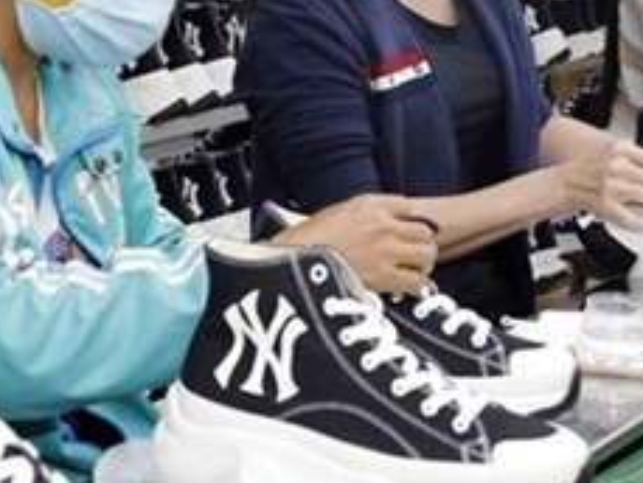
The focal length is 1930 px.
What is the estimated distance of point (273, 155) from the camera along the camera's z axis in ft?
7.95

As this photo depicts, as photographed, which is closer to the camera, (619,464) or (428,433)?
(428,433)

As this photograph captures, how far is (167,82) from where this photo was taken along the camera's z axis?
459 centimetres

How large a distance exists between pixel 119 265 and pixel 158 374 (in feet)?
0.32

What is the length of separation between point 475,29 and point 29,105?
0.87 metres

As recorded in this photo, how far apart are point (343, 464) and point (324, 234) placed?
1.01ft

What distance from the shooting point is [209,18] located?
4857 millimetres

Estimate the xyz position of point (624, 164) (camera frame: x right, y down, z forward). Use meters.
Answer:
(0.34, -0.09, 2.16)

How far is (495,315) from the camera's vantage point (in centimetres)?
257

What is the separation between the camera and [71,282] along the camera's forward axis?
1.59 meters

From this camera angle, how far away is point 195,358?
5.16ft

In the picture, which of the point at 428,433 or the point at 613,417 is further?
the point at 613,417

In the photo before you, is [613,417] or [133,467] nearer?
[133,467]

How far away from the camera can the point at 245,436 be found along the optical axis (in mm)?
1535

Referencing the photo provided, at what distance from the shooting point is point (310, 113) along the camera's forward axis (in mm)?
2346

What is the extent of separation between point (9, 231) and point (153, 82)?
299 centimetres

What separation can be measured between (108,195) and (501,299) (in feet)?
2.64

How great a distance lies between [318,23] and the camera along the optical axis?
7.70 ft

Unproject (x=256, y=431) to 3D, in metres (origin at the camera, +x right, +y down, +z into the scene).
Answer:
(-0.05, 0.15, 1.53)

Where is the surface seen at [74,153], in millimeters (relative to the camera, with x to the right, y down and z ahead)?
(-235, -85, 1866)

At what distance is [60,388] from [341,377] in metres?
0.23
